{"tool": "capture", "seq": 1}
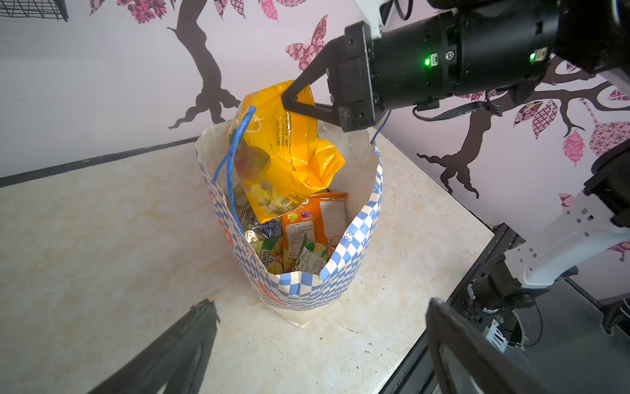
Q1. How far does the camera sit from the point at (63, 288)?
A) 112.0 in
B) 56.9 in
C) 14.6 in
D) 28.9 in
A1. C)

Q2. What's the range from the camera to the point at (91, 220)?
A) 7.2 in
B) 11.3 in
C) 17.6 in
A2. C)

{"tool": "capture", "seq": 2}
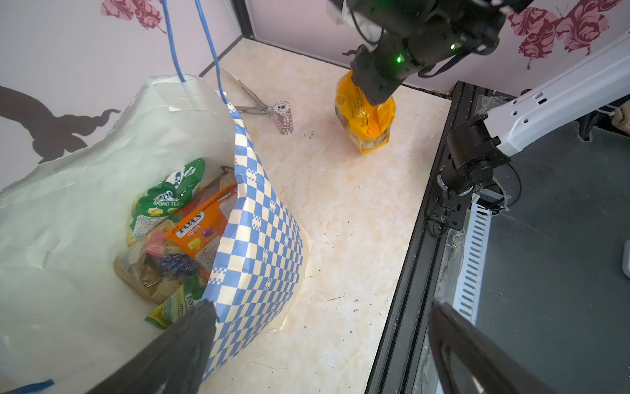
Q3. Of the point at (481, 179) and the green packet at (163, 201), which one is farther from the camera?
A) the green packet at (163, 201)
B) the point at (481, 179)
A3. B)

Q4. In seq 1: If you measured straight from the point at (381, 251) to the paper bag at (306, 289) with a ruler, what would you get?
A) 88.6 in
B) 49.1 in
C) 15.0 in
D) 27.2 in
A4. C)

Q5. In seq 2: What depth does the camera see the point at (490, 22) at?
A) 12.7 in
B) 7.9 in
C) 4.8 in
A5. B)

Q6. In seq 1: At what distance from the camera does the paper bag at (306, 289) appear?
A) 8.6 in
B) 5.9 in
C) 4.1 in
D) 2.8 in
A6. A)

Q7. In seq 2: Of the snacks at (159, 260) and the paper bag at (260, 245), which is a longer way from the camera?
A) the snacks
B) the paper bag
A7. A)

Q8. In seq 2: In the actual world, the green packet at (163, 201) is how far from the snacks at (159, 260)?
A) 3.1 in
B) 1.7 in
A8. A)

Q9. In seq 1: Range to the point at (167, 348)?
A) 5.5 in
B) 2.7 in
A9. B)

